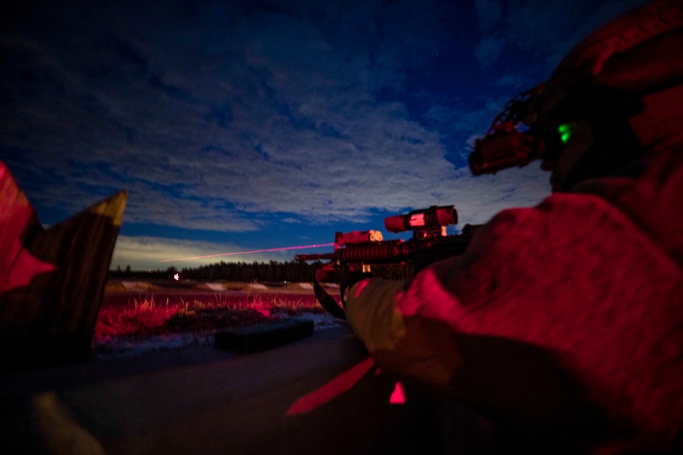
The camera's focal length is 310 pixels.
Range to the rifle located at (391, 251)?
~57.0 centimetres
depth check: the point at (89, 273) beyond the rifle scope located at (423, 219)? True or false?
False
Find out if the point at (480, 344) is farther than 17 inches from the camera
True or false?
False
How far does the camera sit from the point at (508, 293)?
~19.3 centimetres
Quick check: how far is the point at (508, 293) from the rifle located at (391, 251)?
~37.7 centimetres
